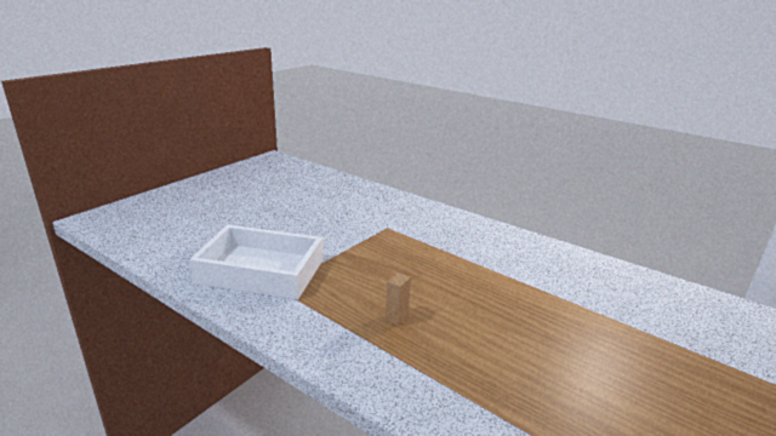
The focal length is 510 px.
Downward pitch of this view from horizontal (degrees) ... 26
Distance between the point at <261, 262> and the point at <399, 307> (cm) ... 28.6
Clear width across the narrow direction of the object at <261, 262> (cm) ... 11.1
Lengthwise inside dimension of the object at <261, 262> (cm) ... 16.6
